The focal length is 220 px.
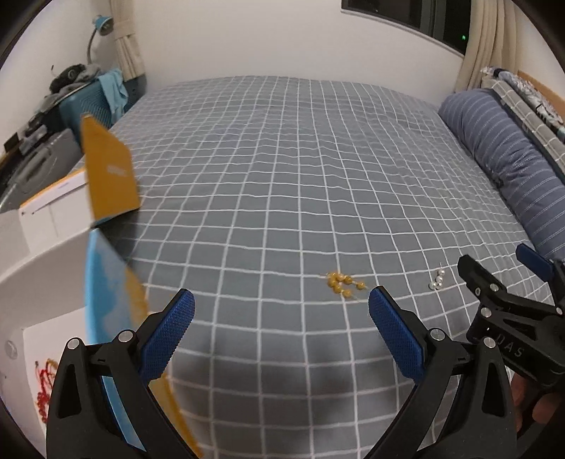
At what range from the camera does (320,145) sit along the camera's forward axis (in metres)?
0.494

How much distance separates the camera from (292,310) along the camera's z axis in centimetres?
23.1

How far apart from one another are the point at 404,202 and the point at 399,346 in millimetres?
372

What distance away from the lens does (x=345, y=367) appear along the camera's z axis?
186mm

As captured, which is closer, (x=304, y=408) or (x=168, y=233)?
(x=304, y=408)

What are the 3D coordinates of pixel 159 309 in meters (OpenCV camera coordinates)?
(-0.145, 0.093, 0.218)

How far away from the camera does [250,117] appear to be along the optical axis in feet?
1.982

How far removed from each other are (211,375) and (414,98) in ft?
4.068

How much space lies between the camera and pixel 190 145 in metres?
0.492

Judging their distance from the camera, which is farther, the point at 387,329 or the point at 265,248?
the point at 265,248

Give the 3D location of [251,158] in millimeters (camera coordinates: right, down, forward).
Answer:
(-62, -158, 446)

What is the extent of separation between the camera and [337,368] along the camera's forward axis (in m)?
0.186

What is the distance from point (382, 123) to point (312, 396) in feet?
2.566

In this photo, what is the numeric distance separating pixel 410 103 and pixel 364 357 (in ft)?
3.344

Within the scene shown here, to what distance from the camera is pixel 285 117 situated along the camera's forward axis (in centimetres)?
60.8

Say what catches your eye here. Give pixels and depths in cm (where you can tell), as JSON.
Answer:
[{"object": "blue striped pillow", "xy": [509, 165]}, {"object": "grey checked bedsheet", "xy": [282, 169], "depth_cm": 41.8}, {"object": "teal case", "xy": [88, 105]}, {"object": "yellow lid", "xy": [107, 176], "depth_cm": 19.3}]

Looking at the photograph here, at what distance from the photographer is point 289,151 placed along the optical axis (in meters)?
0.470

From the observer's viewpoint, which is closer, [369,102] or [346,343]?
[346,343]
